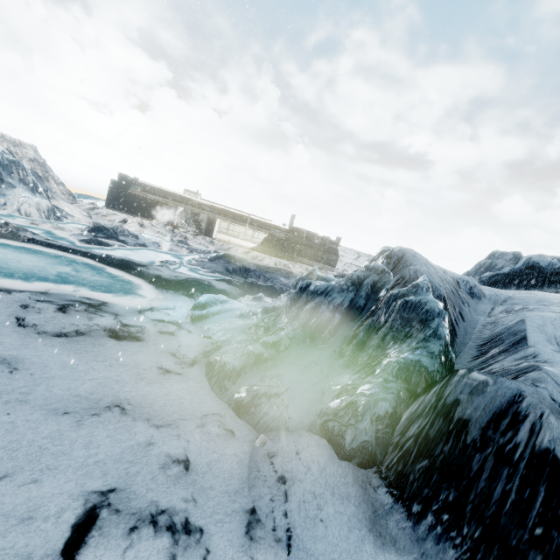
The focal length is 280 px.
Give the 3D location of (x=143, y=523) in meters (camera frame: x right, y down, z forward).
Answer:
(-1.81, 3.24, 3.72)

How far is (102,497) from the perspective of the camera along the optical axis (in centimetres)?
394

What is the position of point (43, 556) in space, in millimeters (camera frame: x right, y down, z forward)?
(-2668, 3112, 3156)

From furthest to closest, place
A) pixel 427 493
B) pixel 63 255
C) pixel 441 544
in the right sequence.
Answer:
pixel 63 255 → pixel 427 493 → pixel 441 544

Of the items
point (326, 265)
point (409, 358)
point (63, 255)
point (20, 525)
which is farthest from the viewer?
point (326, 265)

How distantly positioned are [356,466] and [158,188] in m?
41.8

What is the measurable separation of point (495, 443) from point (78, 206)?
38948 mm

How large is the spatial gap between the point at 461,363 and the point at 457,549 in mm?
4344

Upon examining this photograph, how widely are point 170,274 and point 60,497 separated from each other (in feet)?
44.7

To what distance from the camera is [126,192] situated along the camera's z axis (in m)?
36.1

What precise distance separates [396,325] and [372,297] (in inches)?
80.9

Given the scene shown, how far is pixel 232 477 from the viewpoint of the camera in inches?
194

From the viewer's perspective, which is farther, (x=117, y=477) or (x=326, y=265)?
(x=326, y=265)

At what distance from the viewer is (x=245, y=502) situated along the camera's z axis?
4.52m

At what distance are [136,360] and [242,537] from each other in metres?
5.06

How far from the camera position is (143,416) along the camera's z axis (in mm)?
5691

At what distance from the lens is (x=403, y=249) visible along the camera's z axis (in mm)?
10180

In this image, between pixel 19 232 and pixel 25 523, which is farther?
pixel 19 232

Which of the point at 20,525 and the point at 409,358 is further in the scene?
the point at 409,358

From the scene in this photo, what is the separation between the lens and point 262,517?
4328 mm

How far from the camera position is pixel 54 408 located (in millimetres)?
5250

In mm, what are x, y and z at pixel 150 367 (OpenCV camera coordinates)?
(-3424, 2294, 7379)

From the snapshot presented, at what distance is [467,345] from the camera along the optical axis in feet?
25.4
